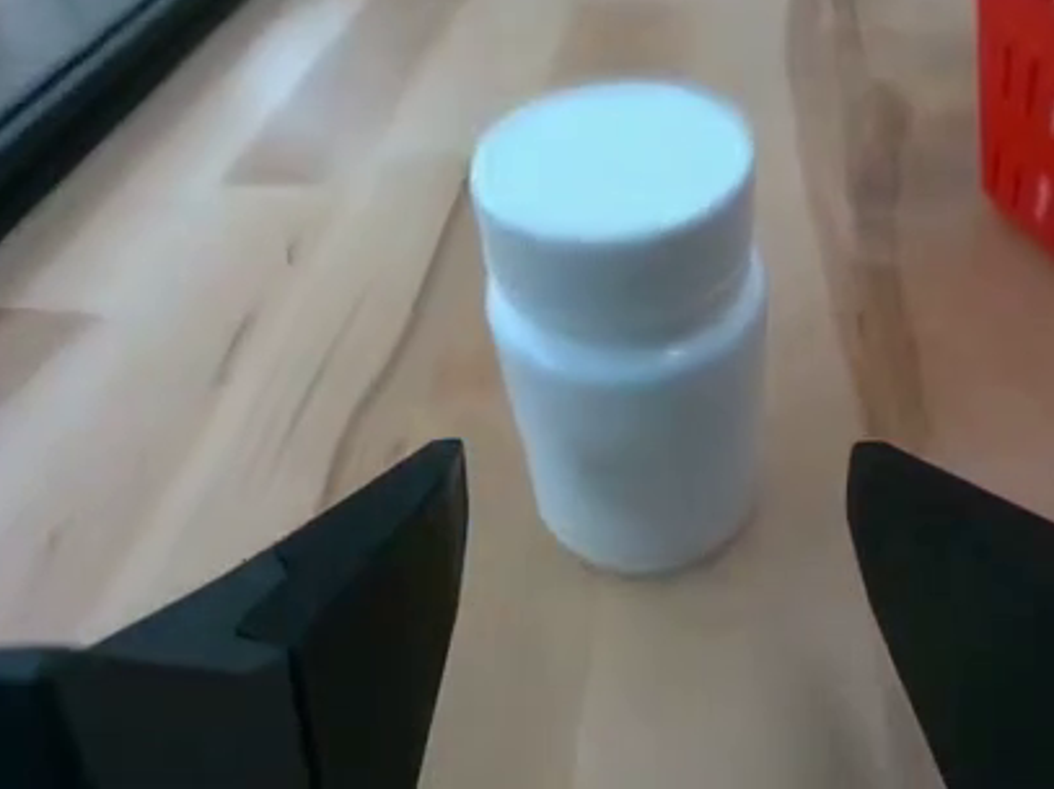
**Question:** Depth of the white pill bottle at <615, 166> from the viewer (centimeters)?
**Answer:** 10.1

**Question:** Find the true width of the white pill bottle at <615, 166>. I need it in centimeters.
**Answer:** 3.6

